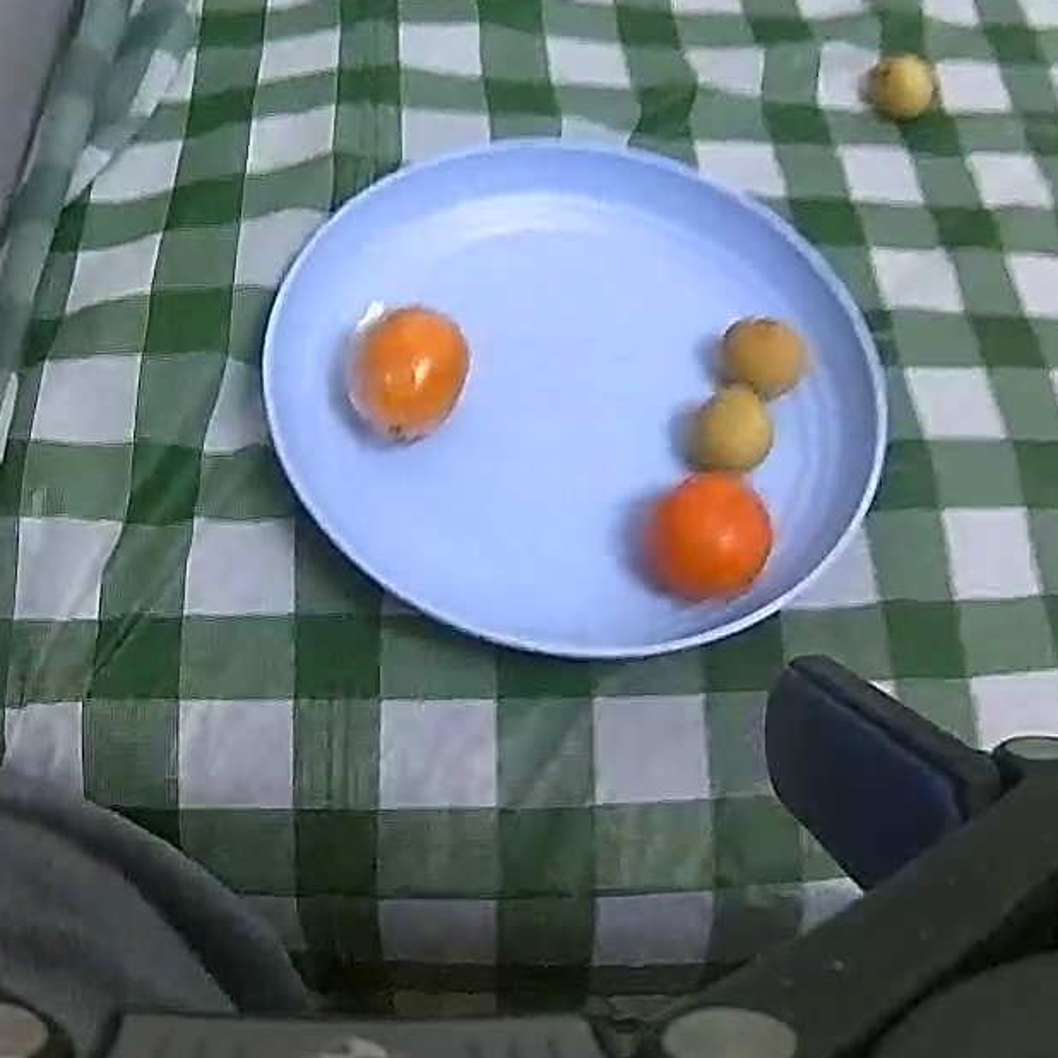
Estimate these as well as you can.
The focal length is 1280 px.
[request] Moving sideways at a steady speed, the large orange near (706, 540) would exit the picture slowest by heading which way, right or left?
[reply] left
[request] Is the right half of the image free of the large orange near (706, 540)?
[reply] no
